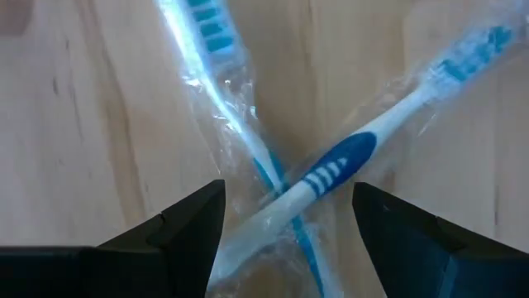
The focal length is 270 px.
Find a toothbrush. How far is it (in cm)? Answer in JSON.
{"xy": [473, 53], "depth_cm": 11.6}
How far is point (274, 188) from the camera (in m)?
0.114
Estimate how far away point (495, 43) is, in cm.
11.6
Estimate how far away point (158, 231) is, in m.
0.066
